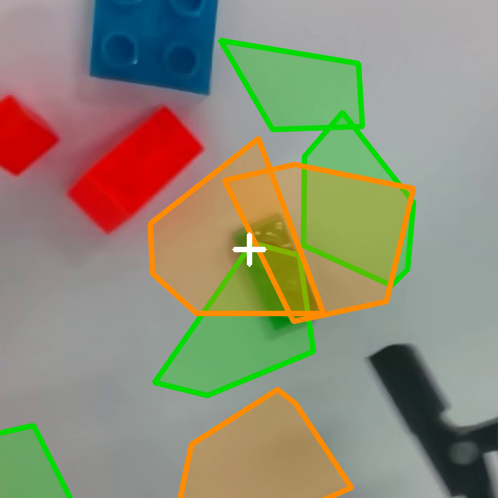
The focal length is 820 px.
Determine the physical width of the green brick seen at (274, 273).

About 1.5 cm.

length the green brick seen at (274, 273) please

About 3.3 cm.

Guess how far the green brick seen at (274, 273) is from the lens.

About 24.3 cm.

